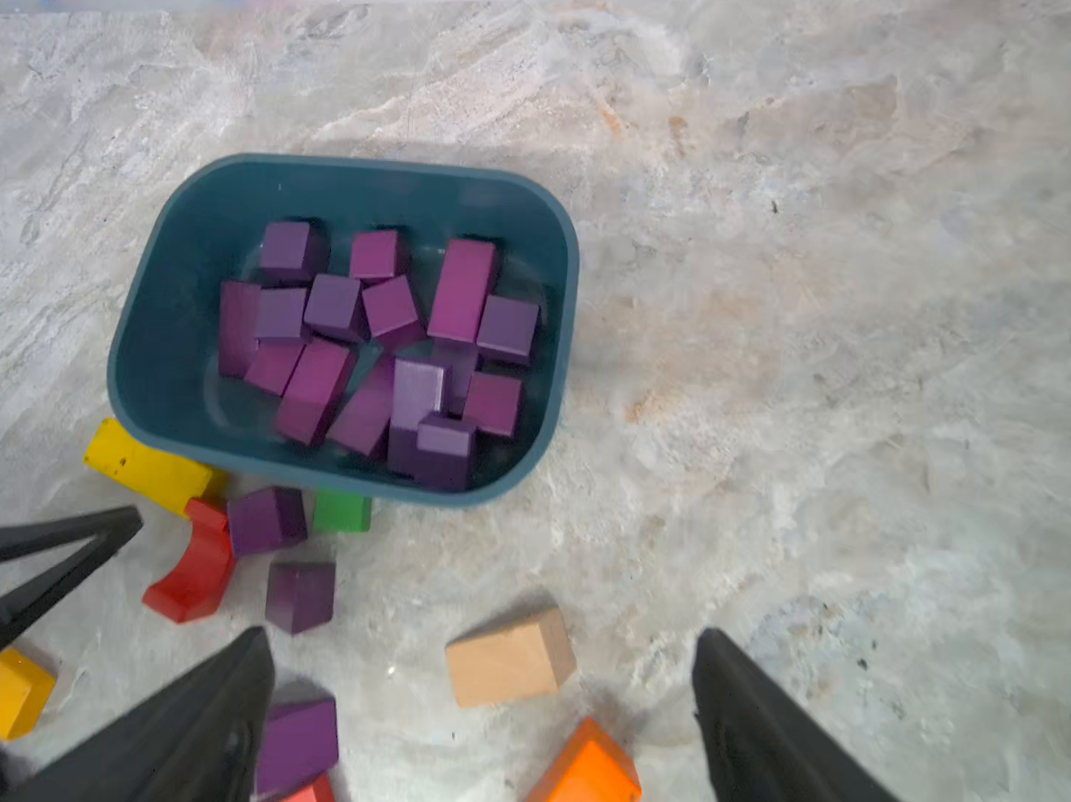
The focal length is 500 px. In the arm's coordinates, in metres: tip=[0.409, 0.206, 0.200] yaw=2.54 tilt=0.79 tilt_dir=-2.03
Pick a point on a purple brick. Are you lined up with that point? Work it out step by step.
Purple brick: pixel (267, 515)
Spot straight below the gripper: (544, 586)
Error right in the picture ≈ -0.144 m
Error up in the picture ≈ 0.033 m
Picture right, in the arm's axes = (cos(yaw), sin(yaw)) = (cos(2.54), sin(2.54)) = (-0.824, 0.566)
Picture up, in the arm's axes = (-sin(yaw), cos(yaw)) = (-0.566, -0.824)
Move = error right × picture right + error up × picture up = -0.144 × (-0.824, 0.566) + 0.033 × (-0.566, -0.824) = (0.100, -0.109) m
Goal = tip + move = (0.409, 0.206) + (0.100, -0.109) = (0.509, 0.097) m
Length of the move = √(0.100² + (-0.109)²) = 0.148 m
Lined up (within 0.02 m)? 0.148 ≥ 0.02, so no
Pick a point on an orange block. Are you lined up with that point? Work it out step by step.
Orange block: pixel (592, 779)
Spot straight below the gripper: (544, 586)
Error right in the picture ≈ 0.020 m
Error up in the picture ≈ -0.072 m
Picture right, in the arm's axes = (cos(yaw), sin(yaw)) = (cos(2.54), sin(2.54)) = (-0.824, 0.566)
Picture up, in the arm's axes = (-sin(yaw), cos(yaw)) = (-0.566, -0.824)
Move = error right × picture right + error up × picture up = 0.020 × (-0.824, 0.566) + (-0.072) × (-0.566, -0.824) = (0.024, 0.071) m
Goal = tip + move = (0.409, 0.206) + (0.024, 0.071) = (0.433, 0.277) m
Length of the move = √(0.024² + 0.071²) = 0.075 m
Lined up (within 0.02 m)? 0.075 ≥ 0.02, so no
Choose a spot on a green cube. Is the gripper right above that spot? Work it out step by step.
Green cube: pixel (341, 509)
Spot straight below the gripper: (544, 586)
Error right in the picture ≈ -0.110 m
Error up in the picture ≈ 0.037 m
Picture right, in the arm's axes = (cos(yaw), sin(yaw)) = (cos(2.54), sin(2.54)) = (-0.824, 0.566)
Picture up, in the arm's axes = (-sin(yaw), cos(yaw)) = (-0.566, -0.824)
Move = error right × picture right + error up × picture up = -0.110 × (-0.824, 0.566) + 0.037 × (-0.566, -0.824) = (0.070, -0.093) m
Goal = tip + move = (0.409, 0.206) + (0.070, -0.093) = (0.479, 0.113) m
Length of the move = √(0.070² + (-0.093)²) = 0.116 m
Lined up (within 0.02 m)? 0.116 ≥ 0.02, so no
